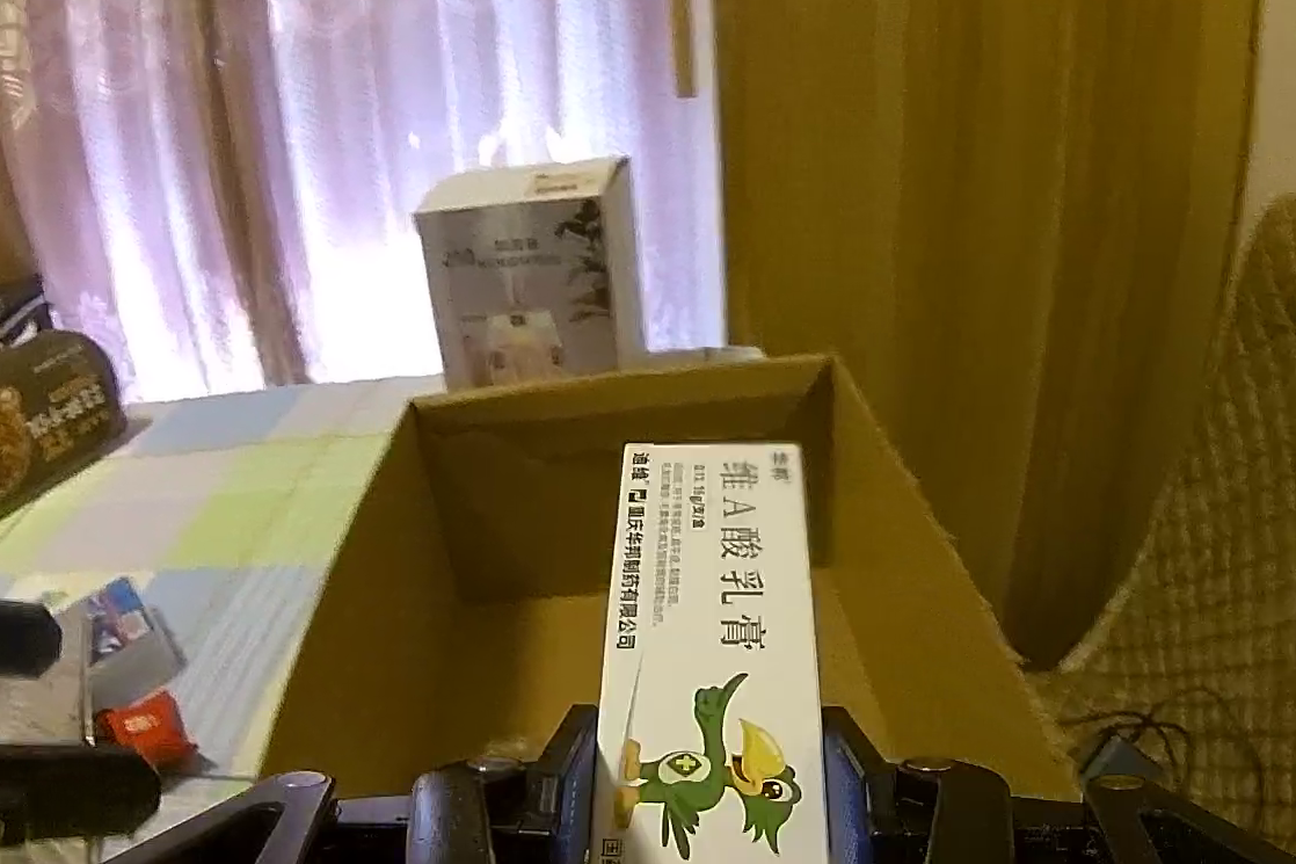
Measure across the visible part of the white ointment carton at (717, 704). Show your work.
Actual size ≈ 3.6 cm
Endpoints: (598, 704), (822, 704)
Apparent size = 822 - 598 = 224 px
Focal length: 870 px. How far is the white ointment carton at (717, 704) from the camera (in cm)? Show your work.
Depth = focal length * actual size / apparent size = 870 * 3.6 / 224 = 14.0 cm
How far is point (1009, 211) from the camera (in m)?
0.698
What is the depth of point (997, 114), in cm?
64.9
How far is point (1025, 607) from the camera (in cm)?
95.2
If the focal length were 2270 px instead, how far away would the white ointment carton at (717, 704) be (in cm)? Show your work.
Depth = focal length * actual size / apparent size = 2270 * 3.6 / 224 = 36.5 cm
